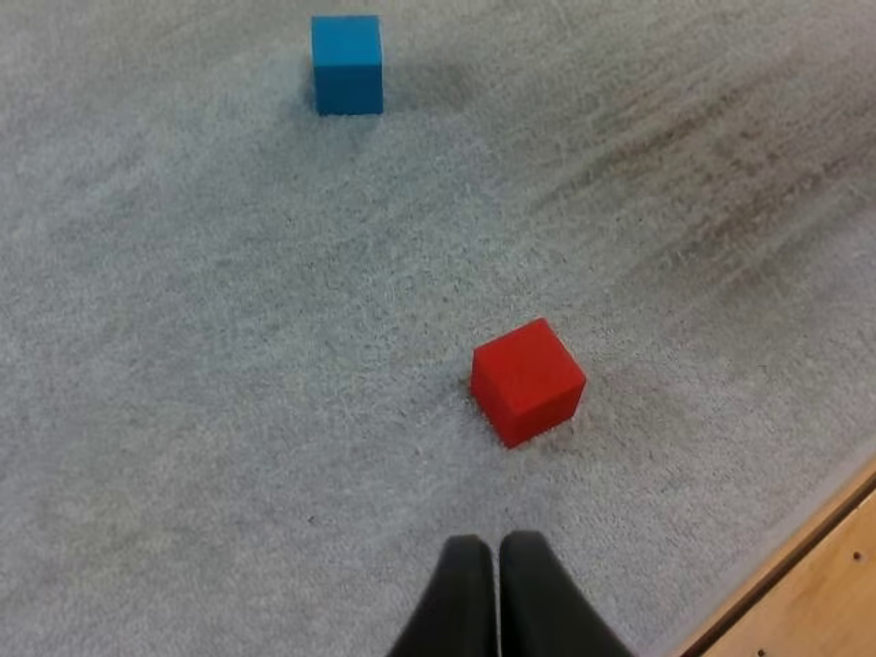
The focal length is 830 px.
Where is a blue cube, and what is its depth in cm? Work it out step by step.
Pixel: (345, 62)
Opposite edges: (312, 67), (382, 64)
Span in the image = √((382 - 312)² + (67 - 64)²) = 70 px
True span ≈ 4.0 cm
Depth = focal length × true span / span in the image = 830 × 4.0 / 70 = 47.4 cm
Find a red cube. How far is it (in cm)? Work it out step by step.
Pixel: (527, 383)
Opposite edges: (503, 335), (550, 428)
Span in the image = √((550 - 503)² + (428 - 335)²) = 104 px
True span ≈ 5.3 cm
Depth = focal length × true span / span in the image = 830 × 5.3 / 104 = 42.3 cm
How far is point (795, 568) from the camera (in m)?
0.389
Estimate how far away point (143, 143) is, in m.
0.501
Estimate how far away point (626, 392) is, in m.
0.430
